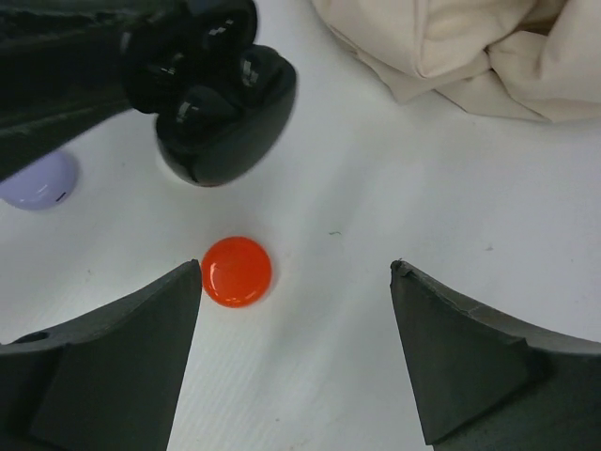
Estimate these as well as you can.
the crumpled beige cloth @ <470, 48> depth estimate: 0.24 m
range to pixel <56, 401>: 0.06 m
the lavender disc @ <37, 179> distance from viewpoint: 0.25 m
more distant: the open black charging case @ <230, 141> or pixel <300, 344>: pixel <300, 344>
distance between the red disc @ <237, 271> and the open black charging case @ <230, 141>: 0.16 m
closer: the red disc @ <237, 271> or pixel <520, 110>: the red disc @ <237, 271>
